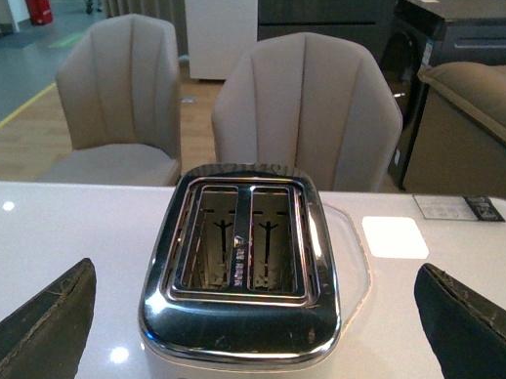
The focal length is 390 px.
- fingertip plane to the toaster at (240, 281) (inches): 6.0
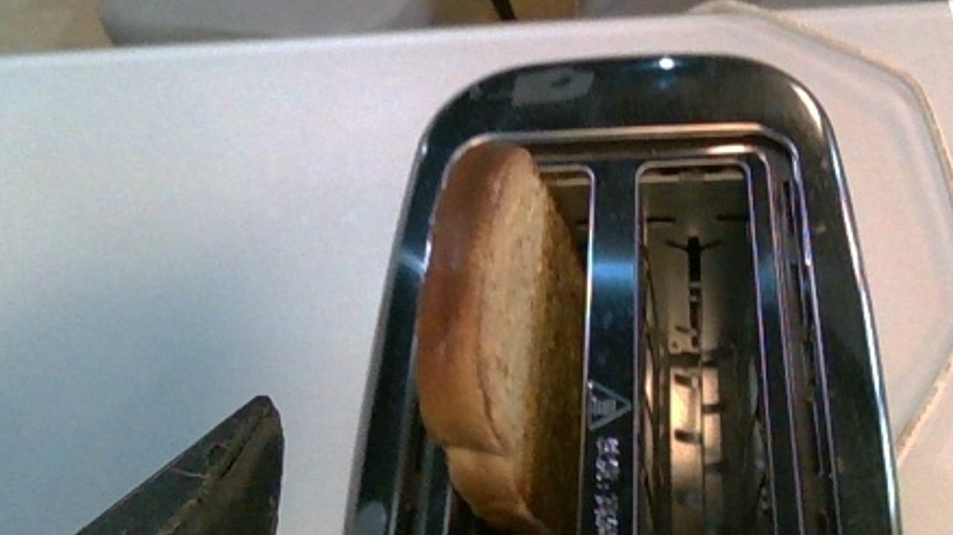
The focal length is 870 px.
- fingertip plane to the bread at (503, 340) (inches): 4.9
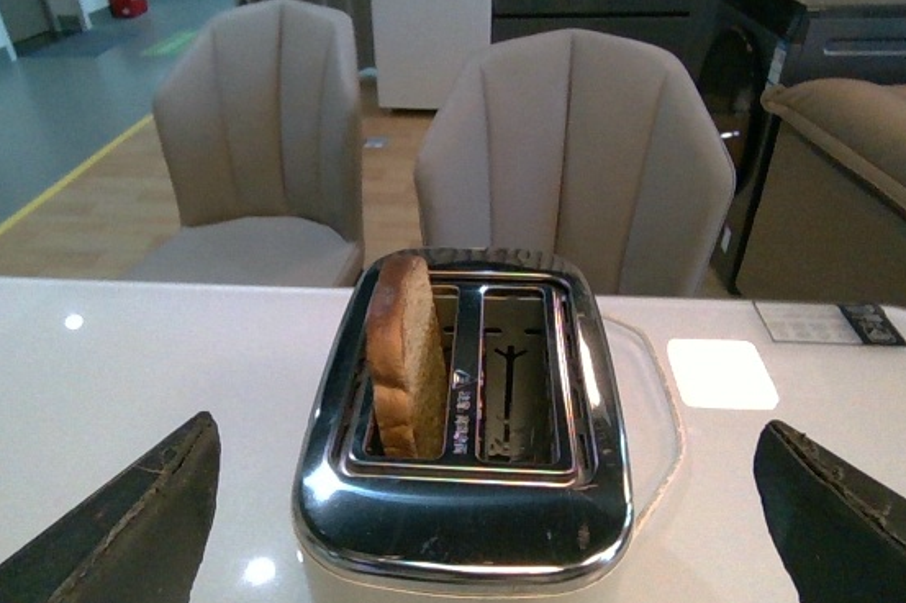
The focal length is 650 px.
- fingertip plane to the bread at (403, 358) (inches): 7.4
